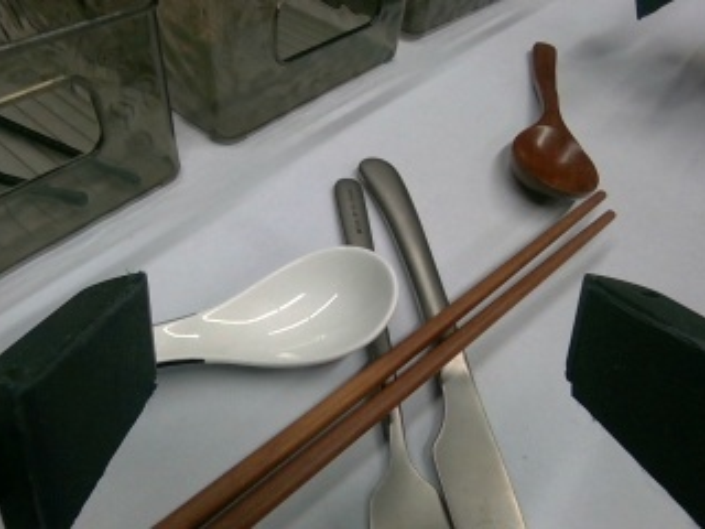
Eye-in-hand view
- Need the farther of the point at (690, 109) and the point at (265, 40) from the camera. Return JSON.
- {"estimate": "point at (690, 109)"}
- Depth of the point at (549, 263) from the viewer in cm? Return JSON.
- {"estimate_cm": 19.0}
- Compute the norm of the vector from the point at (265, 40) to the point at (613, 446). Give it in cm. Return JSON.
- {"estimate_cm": 21.0}
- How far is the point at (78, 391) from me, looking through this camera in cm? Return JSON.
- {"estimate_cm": 6.7}
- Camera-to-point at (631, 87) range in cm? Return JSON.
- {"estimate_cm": 32.7}
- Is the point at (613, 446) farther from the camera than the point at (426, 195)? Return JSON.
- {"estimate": false}
